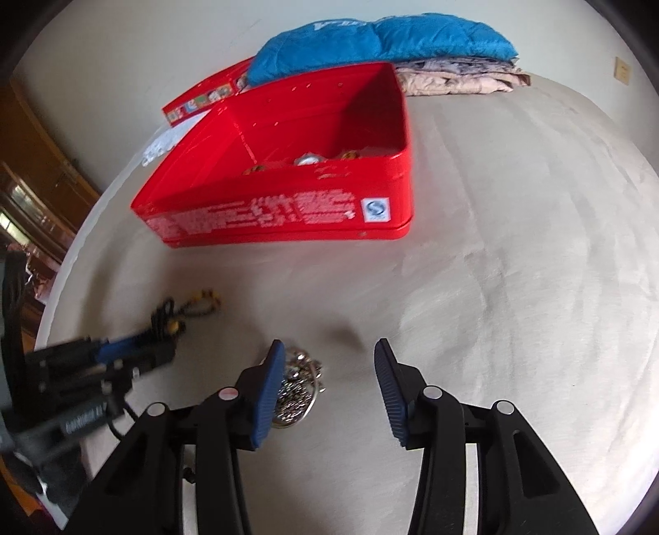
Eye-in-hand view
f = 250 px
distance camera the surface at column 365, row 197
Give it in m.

About 0.141 m.

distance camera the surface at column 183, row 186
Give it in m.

About 0.251 m.

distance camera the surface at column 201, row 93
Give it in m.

About 0.390 m.

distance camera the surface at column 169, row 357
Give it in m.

About 0.160 m.

